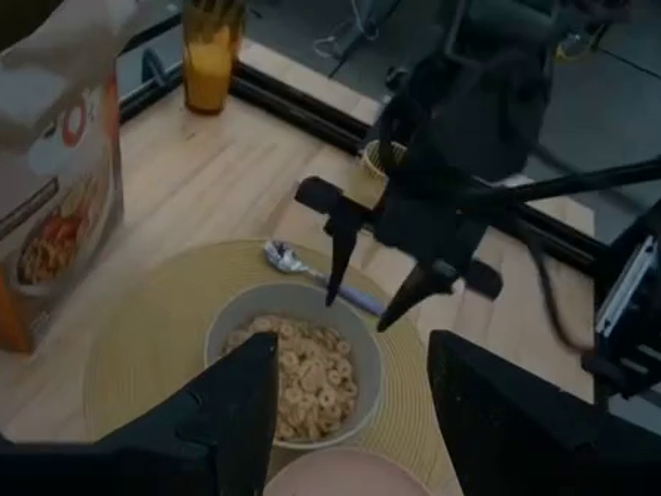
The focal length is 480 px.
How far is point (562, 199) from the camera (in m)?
0.875
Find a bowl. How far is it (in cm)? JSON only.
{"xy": [291, 299], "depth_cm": 51.4}
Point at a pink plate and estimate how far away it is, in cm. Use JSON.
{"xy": [337, 481], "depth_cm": 44.6}
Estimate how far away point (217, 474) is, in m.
0.061
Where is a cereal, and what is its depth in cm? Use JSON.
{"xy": [318, 380], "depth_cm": 45.1}
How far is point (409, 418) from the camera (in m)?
0.515
